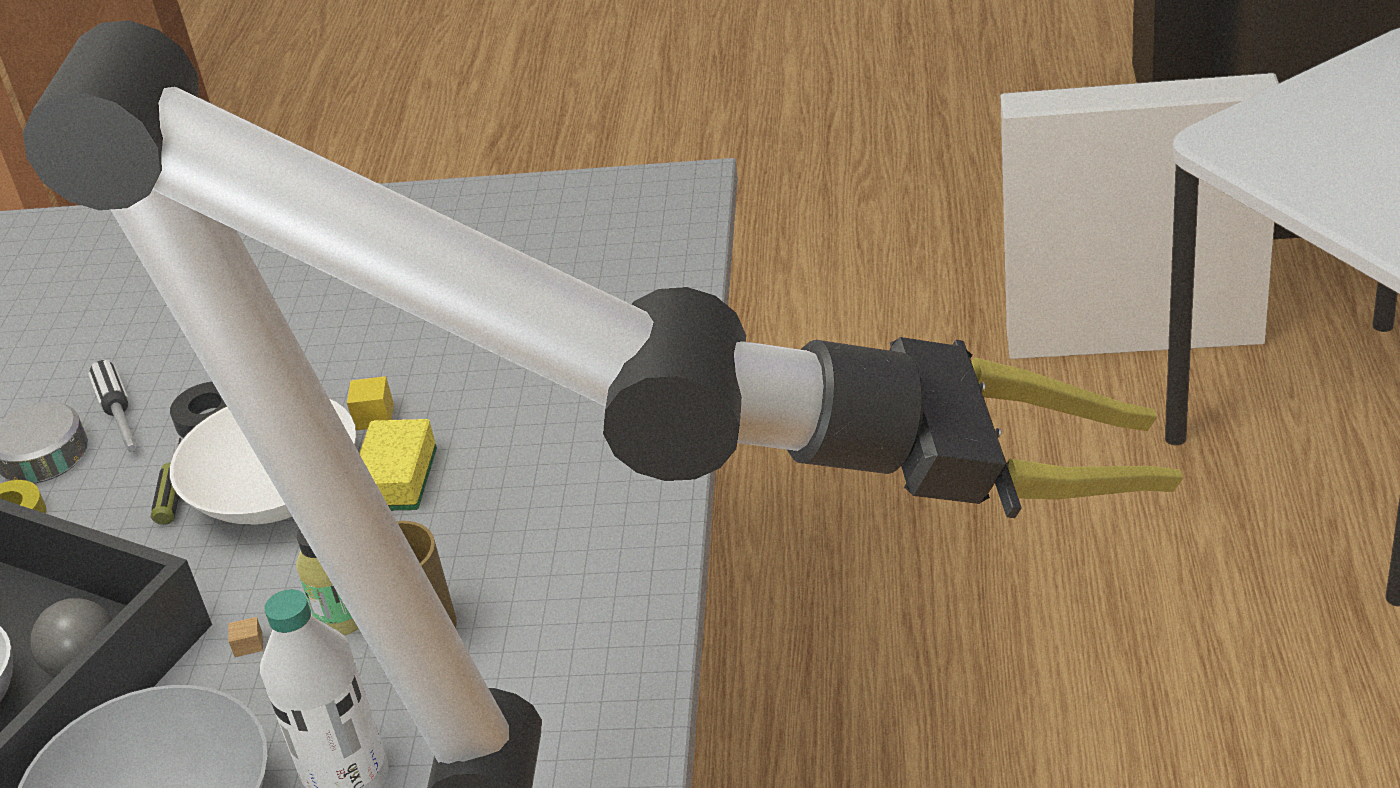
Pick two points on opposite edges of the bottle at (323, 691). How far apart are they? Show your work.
Actual size ≈ 6.4 cm
Opposite edges: (273, 708), (360, 679)
Size in the image = √((360 − 273)² + (708 − 679)²) = 92 px
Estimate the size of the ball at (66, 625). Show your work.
Actual size ≈ 6.2 cm
Opposite edges: (34, 658), (91, 601)
Size in the image = √((91 − 34)² + (658 − 601)²) = 81 px
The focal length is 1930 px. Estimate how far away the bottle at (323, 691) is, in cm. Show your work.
Distance from the camera = focal length × actual size / size in the image = 1930 × 6.4 / 92 = 134.3 cm
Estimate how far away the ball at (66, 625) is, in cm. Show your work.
Distance from the camera = focal length × actual size / size in the image = 1930 × 6.2 / 81 = 147.7 cm
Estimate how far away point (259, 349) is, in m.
1.048
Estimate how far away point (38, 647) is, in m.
1.534
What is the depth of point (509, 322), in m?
0.956
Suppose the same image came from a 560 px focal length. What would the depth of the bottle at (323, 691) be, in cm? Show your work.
Distance from the camera = focal length × actual size / size in the image = 560 × 6.4 / 92 = 39.0 cm
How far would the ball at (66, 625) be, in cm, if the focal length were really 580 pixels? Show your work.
Distance from the camera = focal length × actual size / size in the image = 580 × 6.2 / 81 = 44.4 cm
